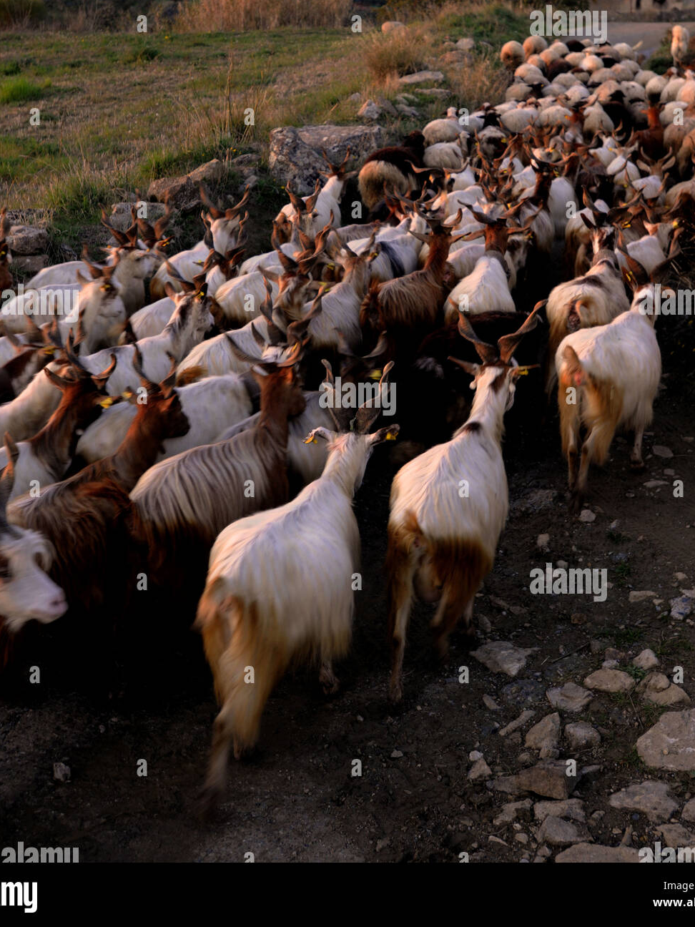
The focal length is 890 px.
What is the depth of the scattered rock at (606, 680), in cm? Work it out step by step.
Endpoints: (584, 679), (635, 684)
Actual span ≈ 23.6 cm
Span in the image = sqrt((635 - 584)^2 + (684 - 679)^2) = 51 px
Depth = focal length * actual span / span in the image = 890 * 23.6 / 51 = 411.8 cm
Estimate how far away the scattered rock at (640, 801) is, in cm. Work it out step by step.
Endpoints: (613, 794), (672, 814)
Actual span ≈ 24.7 cm
Span in the image = sqrt((672 - 613)^2 + (814 - 794)^2) = 62 px
Depth = focal length * actual span / span in the image = 890 * 24.7 / 62 = 354.6 cm
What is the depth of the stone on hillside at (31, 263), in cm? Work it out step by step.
Endpoints: (10, 266), (48, 263)
Actual span ≈ 33.8 cm
Span in the image = sqrt((48 - 10)^2 + (266 - 263)^2) = 38 px
Depth = focal length * actual span / span in the image = 890 * 33.8 / 38 = 791.6 cm
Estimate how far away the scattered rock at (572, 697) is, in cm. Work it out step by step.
Endpoints: (546, 696), (592, 696)
Actual span ≈ 20.8 cm
Span in the image = 592 - 546 = 46 px
Depth = focal length * actual span / span in the image = 890 * 20.8 / 46 = 402.4 cm
